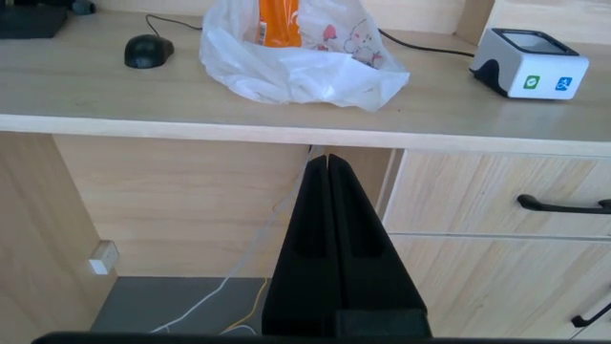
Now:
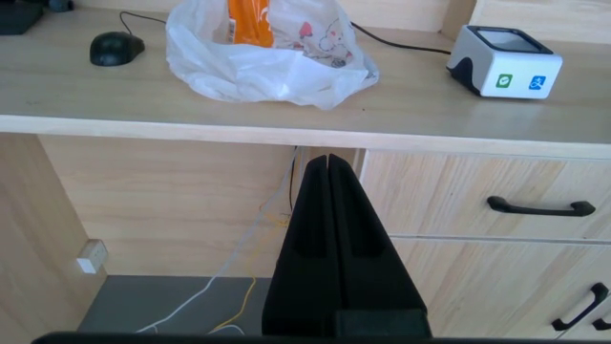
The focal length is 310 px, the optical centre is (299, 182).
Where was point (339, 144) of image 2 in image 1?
[381, 144]
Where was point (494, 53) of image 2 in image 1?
[522, 56]
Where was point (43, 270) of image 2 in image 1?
[59, 272]
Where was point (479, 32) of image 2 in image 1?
[504, 34]
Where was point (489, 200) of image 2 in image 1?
[519, 198]
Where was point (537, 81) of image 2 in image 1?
[563, 82]
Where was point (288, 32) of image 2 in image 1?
[311, 35]
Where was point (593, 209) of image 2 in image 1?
out of view
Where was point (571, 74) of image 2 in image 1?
[590, 74]
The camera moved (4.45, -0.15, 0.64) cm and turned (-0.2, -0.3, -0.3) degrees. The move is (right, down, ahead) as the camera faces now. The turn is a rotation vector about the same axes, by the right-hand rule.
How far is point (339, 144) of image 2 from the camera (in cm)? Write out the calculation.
Match in image 1: (381, 144)
Lens distortion: small
Without the rotation = (381, 144) rotated by (0.2, 0.3, 0.3) degrees = (383, 143)
Disparity in x = 383 - 339 = 44 px
Pixels from centre = 383 - 299 = 84 px
Depth = (focal length * move right - pixels from centre * move ahead) / disparity = (310 * 4.45 - 84 * 0.64) / 44 = (1379.5 - 53.76) / 44 = 1325.74 / 44 = 30.1 cm
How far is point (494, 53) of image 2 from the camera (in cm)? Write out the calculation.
Match in image 1: (522, 56)
Lens distortion: too large to triangulate
Estimated depth ≈ 38.0 cm
